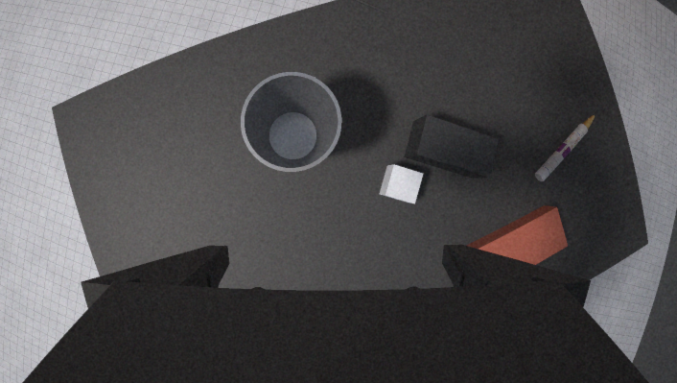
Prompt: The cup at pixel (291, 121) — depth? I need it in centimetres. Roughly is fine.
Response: 42 centimetres

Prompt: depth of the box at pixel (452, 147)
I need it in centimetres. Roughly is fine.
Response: 39 centimetres

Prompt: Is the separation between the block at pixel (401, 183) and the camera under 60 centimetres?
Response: yes

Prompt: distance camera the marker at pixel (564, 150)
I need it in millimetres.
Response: 446 millimetres

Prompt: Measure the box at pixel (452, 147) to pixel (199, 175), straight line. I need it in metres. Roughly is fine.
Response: 0.26 metres

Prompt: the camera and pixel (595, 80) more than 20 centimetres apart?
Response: yes

